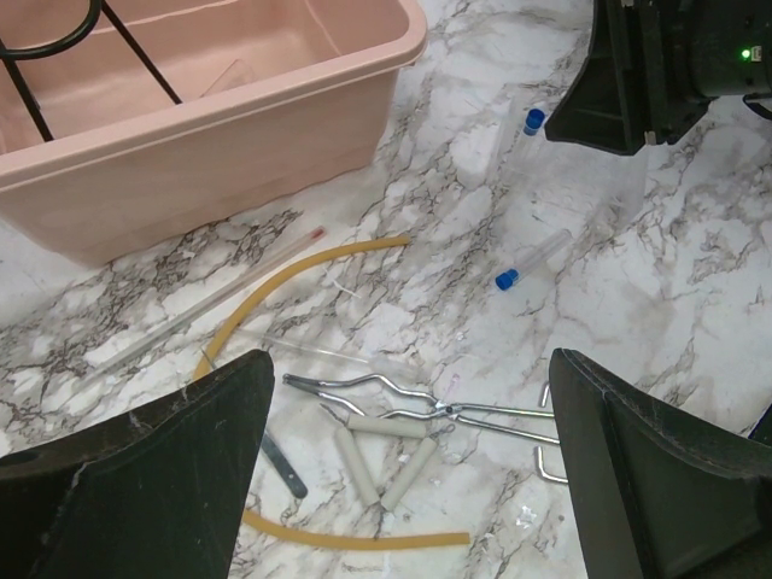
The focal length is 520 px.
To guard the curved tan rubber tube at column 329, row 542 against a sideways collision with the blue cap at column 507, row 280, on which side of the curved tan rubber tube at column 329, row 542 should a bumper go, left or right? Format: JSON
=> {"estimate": "right"}
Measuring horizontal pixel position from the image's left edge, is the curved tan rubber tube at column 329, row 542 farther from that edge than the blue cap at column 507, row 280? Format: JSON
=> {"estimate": "no"}
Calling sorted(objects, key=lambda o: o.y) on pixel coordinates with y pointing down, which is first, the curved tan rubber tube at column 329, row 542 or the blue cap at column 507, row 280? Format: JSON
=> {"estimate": "the blue cap"}
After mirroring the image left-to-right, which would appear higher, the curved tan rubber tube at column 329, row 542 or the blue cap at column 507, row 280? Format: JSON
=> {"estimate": "the blue cap"}
